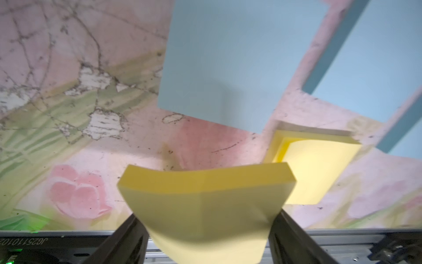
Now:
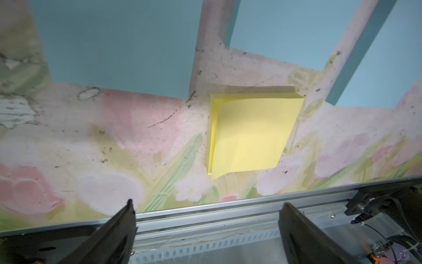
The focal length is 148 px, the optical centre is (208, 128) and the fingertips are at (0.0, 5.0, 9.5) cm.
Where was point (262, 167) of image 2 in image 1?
[305, 202]
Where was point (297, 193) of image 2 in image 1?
[325, 230]
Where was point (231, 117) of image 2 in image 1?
[294, 154]
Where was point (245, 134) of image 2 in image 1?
[300, 170]
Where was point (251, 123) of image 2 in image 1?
[308, 162]
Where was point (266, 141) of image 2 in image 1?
[316, 179]
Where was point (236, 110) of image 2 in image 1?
[301, 149]
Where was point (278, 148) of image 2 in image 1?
[324, 187]
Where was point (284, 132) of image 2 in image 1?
[334, 172]
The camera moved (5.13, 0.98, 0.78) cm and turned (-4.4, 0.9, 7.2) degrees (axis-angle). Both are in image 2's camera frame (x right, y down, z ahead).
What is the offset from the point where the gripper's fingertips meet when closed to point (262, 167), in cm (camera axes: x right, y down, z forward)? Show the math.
Match in image 1: (305, 202)
Lens distortion: small
With the camera's turn undone = (305, 202) rotated by (4.4, -0.9, -7.2) degrees = (306, 176)
Disparity in x = 306 - 262 = 44 px
Pixels from centre = 306 - 208 = 98 px
Depth = (focal length * move right - pixels from centre * move ahead) / disparity = (148 * 5.13 - 98 * 0.78) / 44 = (759.24 - 76.44) / 44 = 682.8 / 44 = 15.5 cm
Right of the camera: about 5.7 cm
Down from the camera: about 3.8 cm
Offset = (right, down, depth) - fingertips = (5.7, 3.8, 15.5) - (0.0, 5.0, 9.5) = (5.7, -1.2, 6.0) cm
Would the fingertips close on that exact spot? no
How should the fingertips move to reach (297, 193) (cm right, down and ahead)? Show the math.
Match in image 1: (325, 230)
Lens distortion: small
With the camera's turn undone = (325, 230) rotated by (4.4, -0.9, -7.2) degrees = (327, 199)
Disparity in x = 327 - 297 = 30 px
Pixels from centre = 327 - 208 = 119 px
Depth = (focal length * move right - pixels from centre * move ahead) / disparity = (148 * 5.13 - 119 * 0.78) / 30 = (759.24 - 92.82) / 30 = 666.42 / 30 = 22.2 cm
Right of the camera: about 13.4 cm
Down from the camera: about 9.1 cm
Offset = (right, down, depth) - fingertips = (13.4, 9.1, 22.2) - (0.0, 5.0, 9.5) = (13.4, 4.1, 12.7) cm
Would the fingertips close on that exact spot? no
